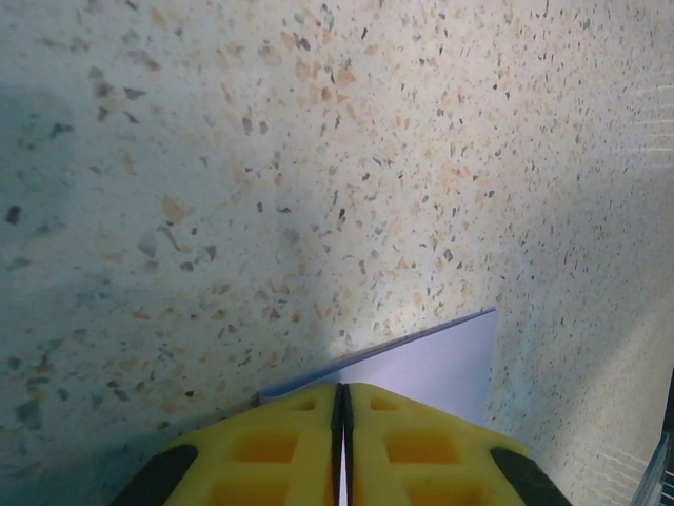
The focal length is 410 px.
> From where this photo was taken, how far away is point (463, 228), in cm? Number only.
12.4
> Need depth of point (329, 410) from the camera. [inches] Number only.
2.9
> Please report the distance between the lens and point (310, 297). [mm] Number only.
87
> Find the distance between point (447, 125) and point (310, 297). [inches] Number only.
2.4
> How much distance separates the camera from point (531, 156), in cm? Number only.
14.7
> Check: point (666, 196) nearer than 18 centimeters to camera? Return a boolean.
False
